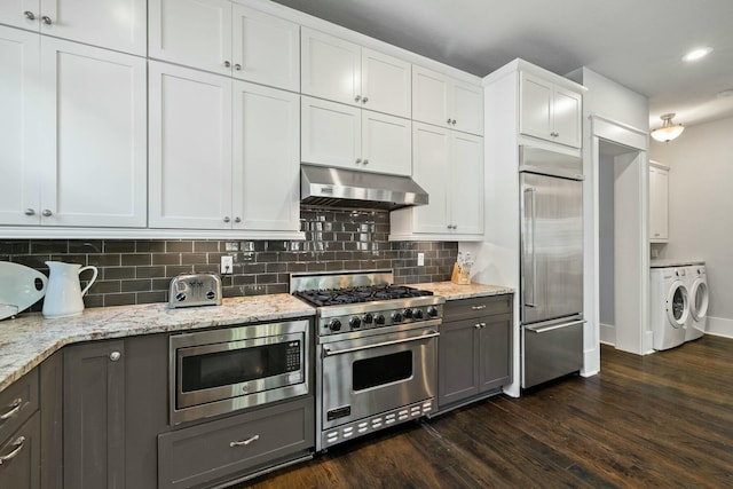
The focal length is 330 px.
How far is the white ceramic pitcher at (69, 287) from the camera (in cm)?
173.9
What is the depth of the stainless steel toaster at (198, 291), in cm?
196.0
